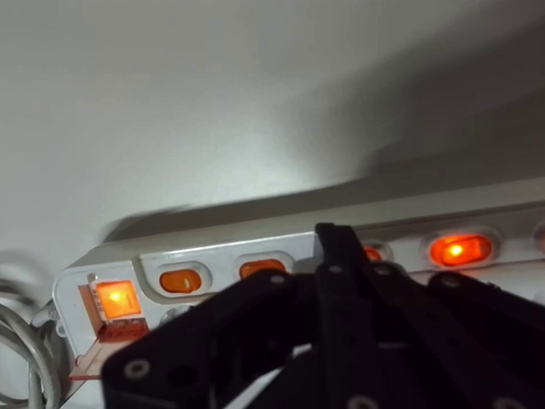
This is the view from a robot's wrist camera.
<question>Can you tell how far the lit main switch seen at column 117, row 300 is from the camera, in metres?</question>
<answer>0.212</answer>
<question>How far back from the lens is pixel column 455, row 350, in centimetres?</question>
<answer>8.7</answer>
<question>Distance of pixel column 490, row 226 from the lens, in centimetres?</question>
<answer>16.6</answer>
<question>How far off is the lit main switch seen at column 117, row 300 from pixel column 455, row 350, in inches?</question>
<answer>6.8</answer>
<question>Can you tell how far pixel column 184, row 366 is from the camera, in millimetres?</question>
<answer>87</answer>
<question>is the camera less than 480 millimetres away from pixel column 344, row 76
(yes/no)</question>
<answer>yes</answer>
